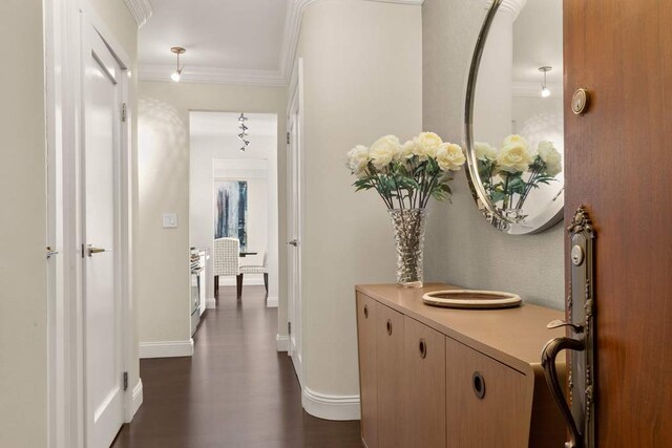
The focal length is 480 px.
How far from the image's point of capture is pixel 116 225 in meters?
2.54

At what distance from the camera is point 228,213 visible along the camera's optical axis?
30.9 feet

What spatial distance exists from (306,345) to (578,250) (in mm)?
2360

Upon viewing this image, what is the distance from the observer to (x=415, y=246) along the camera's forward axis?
2049mm

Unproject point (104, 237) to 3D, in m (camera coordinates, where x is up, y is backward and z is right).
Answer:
(-0.07, -2.36, -1.13)

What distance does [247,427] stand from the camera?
8.45 ft

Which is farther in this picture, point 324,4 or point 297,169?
point 297,169

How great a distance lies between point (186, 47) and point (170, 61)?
1.10 feet

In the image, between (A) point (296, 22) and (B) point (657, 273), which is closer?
(B) point (657, 273)

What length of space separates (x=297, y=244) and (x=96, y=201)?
1499mm

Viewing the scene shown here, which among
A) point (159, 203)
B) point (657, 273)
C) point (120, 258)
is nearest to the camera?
point (657, 273)

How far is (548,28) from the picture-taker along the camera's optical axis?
1.47 m

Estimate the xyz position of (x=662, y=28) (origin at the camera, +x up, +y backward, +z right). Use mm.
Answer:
(184, -455, 307)

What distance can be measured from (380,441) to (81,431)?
3.92 ft

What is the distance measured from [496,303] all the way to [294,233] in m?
2.46

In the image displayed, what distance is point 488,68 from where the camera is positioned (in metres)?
1.84

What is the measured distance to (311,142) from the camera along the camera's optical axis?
2.72m

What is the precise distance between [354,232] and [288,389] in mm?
1242

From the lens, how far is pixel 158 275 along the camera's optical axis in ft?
13.7

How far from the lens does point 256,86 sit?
4359 mm

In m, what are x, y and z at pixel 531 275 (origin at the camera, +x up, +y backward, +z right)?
(-0.17, -1.59, 0.64)

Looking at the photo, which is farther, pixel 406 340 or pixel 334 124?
pixel 334 124

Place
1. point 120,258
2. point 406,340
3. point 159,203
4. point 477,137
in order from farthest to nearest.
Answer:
point 159,203 → point 120,258 → point 477,137 → point 406,340
